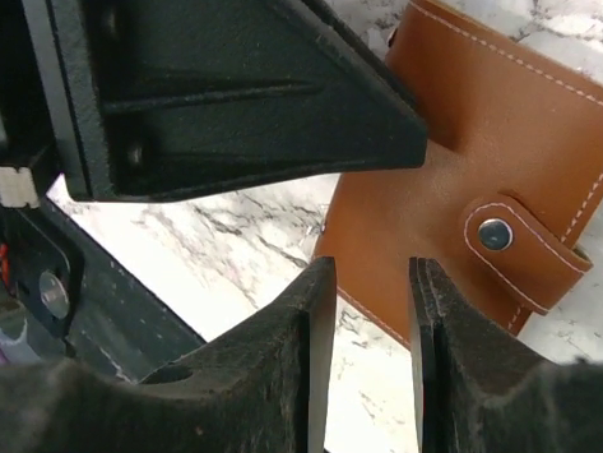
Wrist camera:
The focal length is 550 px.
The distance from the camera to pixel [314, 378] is 10.5 cm.
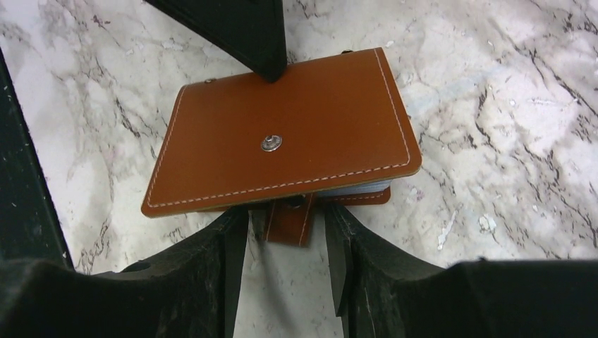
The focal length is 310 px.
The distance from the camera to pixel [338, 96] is 13.0 cm.
